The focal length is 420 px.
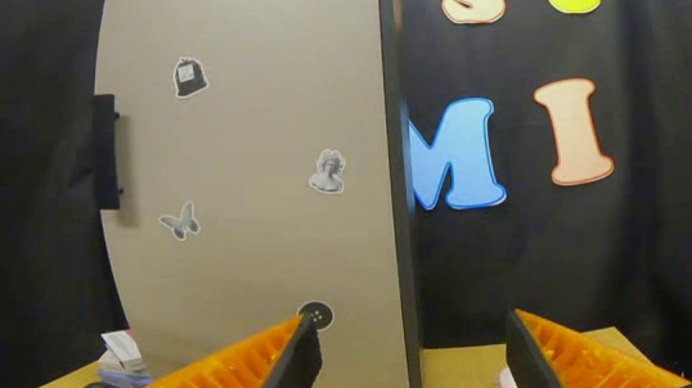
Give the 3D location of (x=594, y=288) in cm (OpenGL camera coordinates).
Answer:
(61.2, -29.9, -88.1)

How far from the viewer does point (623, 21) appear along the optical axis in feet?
2.755

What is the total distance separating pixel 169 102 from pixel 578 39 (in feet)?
3.255

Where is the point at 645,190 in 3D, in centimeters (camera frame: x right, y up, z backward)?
(73.9, -1.9, -83.0)

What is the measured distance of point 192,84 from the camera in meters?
0.428

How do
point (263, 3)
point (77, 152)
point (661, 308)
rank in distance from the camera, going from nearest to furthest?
point (263, 3)
point (661, 308)
point (77, 152)

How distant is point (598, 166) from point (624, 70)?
31.0cm

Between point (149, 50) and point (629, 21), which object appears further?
point (629, 21)

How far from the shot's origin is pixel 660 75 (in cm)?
76.4

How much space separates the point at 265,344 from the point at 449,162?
0.878m

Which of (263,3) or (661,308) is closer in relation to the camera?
(263,3)

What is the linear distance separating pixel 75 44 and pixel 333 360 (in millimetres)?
1277

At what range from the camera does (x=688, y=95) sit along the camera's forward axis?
2.246ft

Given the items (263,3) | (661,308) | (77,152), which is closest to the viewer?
(263,3)

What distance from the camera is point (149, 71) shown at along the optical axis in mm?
430

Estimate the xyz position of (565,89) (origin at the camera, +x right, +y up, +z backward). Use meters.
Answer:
(0.549, 0.289, -0.891)

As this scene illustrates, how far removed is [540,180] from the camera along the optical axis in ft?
2.989

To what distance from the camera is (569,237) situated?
895 millimetres

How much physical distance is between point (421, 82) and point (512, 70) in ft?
0.792

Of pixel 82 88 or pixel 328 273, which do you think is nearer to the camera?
pixel 328 273

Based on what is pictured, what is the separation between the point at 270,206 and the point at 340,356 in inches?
8.58

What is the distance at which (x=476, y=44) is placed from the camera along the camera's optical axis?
95.4cm

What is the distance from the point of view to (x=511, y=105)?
0.930m
